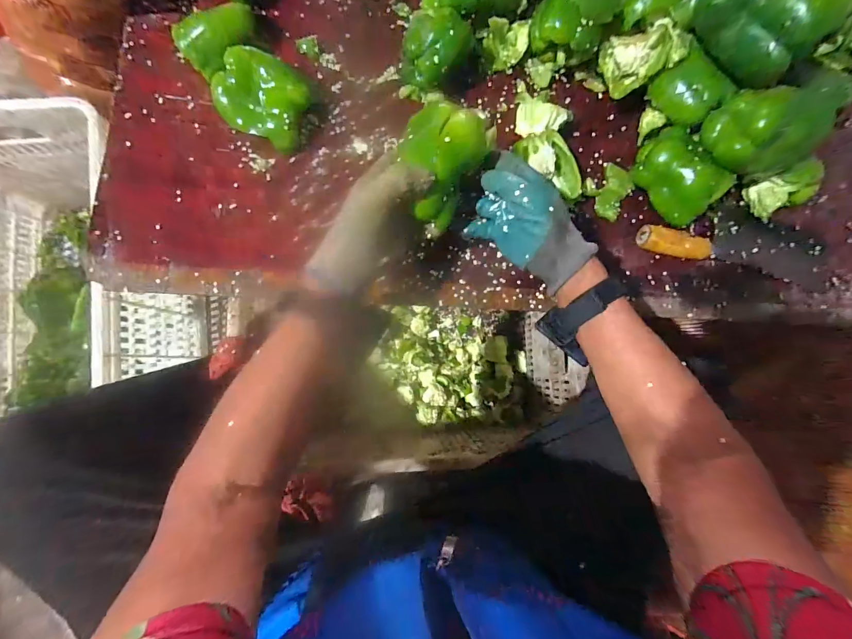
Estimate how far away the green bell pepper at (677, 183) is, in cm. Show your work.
Opposite edges: (642, 145), (707, 209)
True size ≈ 11.3 cm
Size in the image = √((707 - 642)² + (209 - 145)²) = 91 px
Focal length ≈ 370 px
Depth = focal length · true size / size in the image = 370 · 11.3 / 91 = 45.9 cm
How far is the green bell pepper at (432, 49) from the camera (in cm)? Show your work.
Opposite edges: (433, 7), (433, 89)
True size ≈ 10.2 cm
Size in the image = 89 - 7 = 82 px
Depth = focal length · true size / size in the image = 370 · 10.2 / 82 = 46.0 cm
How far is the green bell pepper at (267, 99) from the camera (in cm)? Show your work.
Opposite edges: (210, 80), (302, 127)
True size ≈ 12.6 cm
Size in the image = √((302 - 210)² + (127 - 80)²) = 103 px
Depth = focal length · true size / size in the image = 370 · 12.6 / 103 = 45.3 cm
